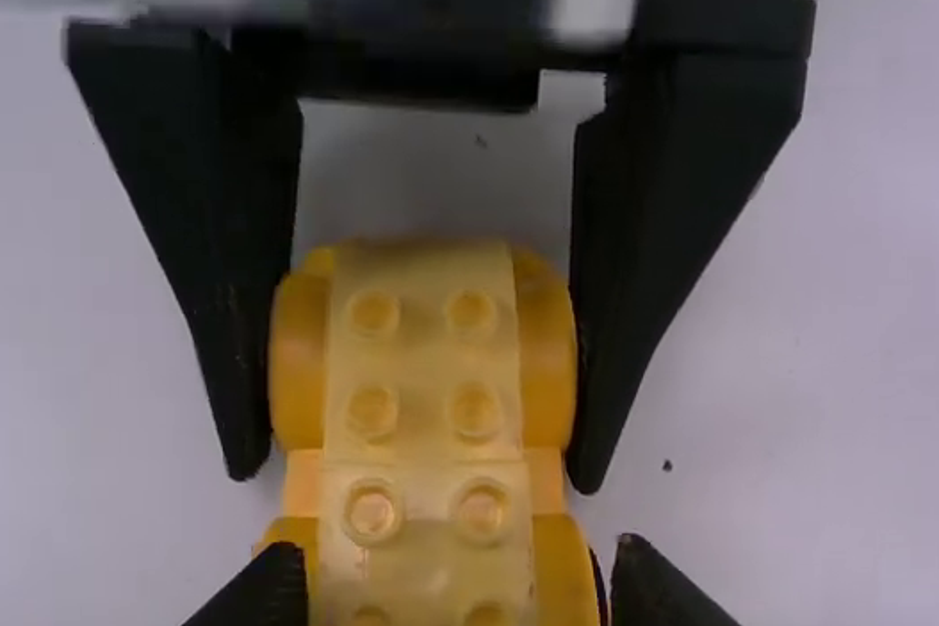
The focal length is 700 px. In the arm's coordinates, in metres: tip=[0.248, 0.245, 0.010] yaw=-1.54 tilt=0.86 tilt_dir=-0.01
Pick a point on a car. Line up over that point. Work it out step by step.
Car: pixel (424, 421)
Where the gripper would land: (456, 580)
Error right in the picture: about -0.004 m
Error up in the picture: about 0.024 m
Picture right, in the arm's axes = (cos(yaw), sin(yaw)) = (cos(-1.54), sin(-1.54)) = (0.031, -1.000)
Picture up, in the arm's axes = (-sin(yaw), cos(yaw)) = (1.000, 0.031)
Move = error right * picture right + error up * picture up = -0.004 * (0.031, -1.000) + 0.024 * (1.000, 0.031) = (0.024, 0.005) m
New position = tip + move = (0.248, 0.245) + (0.024, 0.005) = (0.272, 0.250) m
Distance to move = sqrt(0.024^2 + 0.005^2) = 0.025 m
Lined up before moving (within 0.02 m)? 0.025 >= 0.02, so no
